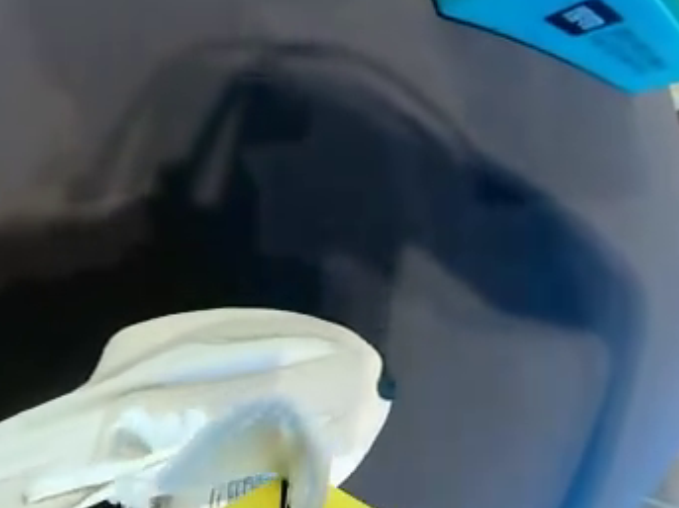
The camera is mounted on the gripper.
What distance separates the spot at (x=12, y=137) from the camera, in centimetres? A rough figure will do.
The depth is 15 centimetres.
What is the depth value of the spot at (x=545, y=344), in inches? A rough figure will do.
12 inches, roughly.
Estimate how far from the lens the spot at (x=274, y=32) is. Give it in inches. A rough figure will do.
Approximately 8 inches.
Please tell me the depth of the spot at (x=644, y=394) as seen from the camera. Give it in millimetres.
It's 425 millimetres away.
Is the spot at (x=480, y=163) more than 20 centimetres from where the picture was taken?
Yes
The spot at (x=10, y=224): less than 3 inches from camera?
No
